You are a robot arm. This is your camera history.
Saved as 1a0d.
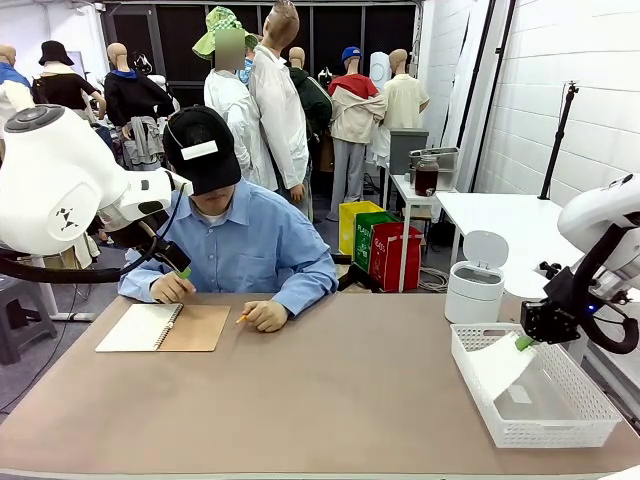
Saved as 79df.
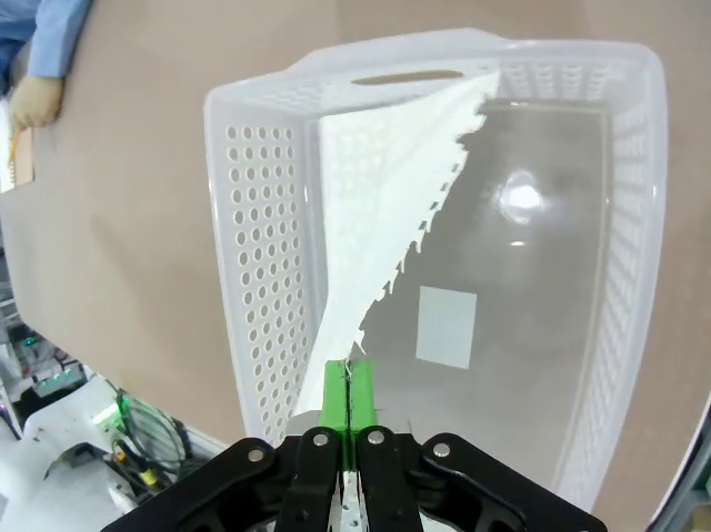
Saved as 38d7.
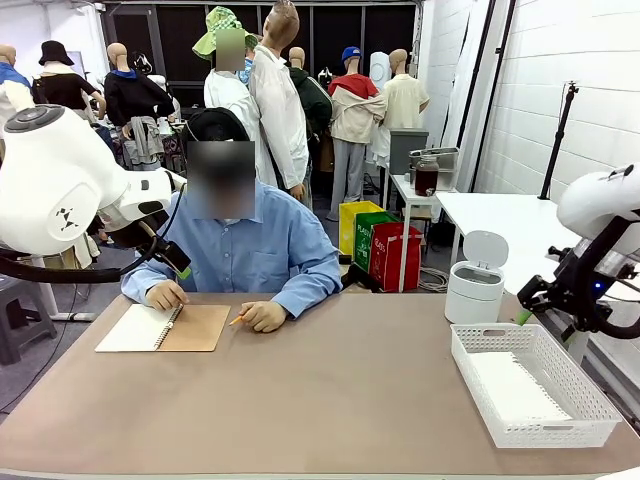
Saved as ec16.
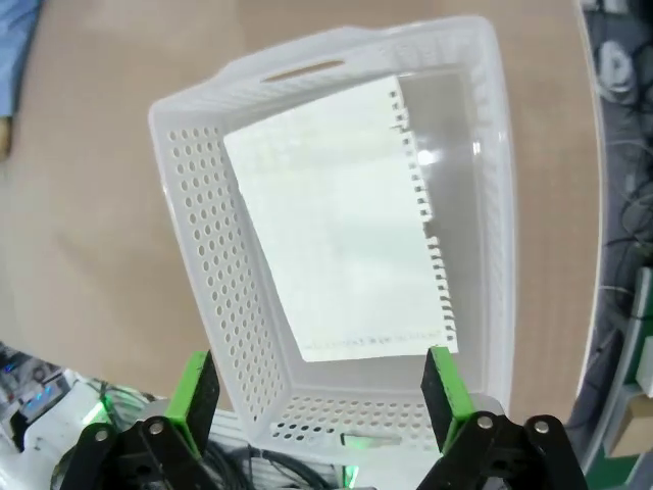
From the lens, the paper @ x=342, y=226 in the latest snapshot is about 0.280 m away.
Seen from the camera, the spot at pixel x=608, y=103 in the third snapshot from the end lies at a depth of 0.162 m.
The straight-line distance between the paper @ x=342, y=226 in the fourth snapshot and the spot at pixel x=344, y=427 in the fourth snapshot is 0.167 m.
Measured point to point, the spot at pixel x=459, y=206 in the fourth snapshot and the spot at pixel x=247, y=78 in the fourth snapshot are 0.164 m apart.
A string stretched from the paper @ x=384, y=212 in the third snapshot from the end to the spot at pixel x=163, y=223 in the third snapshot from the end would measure 0.227 m.
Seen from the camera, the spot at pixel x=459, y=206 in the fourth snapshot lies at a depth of 0.248 m.
